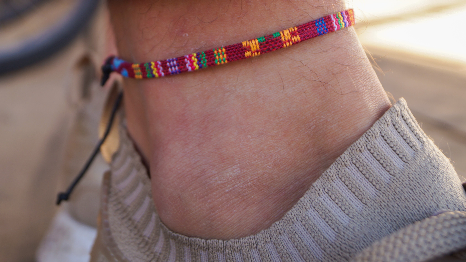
Tell me the distance from the camera to the red woven bracelet. [inches] A rough figure will do. Digits only.
7

Tell me the distance from the camera to the spot at (x=236, y=201). [inches] A rough figure will do. Digits only.
7

Tell me the distance from the camera to the spot at (x=301, y=112). [inches] A rough figure will do. Digits only.
7

Tell me the distance from the camera to the spot at (x=167, y=84). [inches] A rough figure will do. Digits only.
7

Tell me the distance from the camera to the spot at (x=395, y=148). [inches] A rough figure will do. Digits only.
6

So how far is the spot at (x=301, y=112) from the spot at (x=167, y=84)? [inches] A rough figure will do. Digits only.
2

